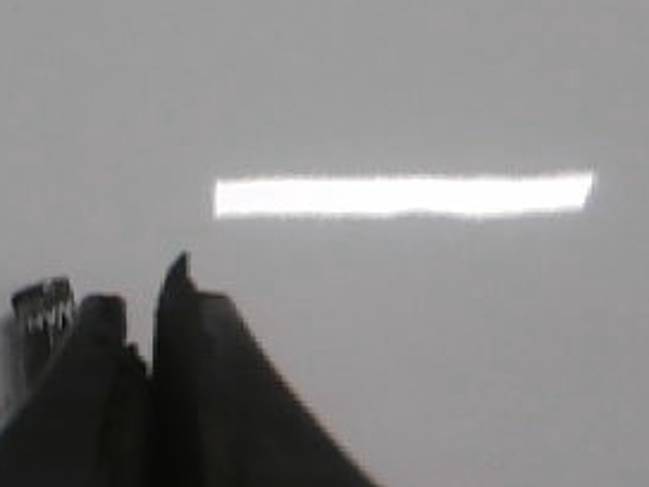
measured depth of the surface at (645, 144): 44 cm
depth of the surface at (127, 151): 41 cm
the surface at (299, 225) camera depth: 42 cm
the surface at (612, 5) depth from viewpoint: 44 cm
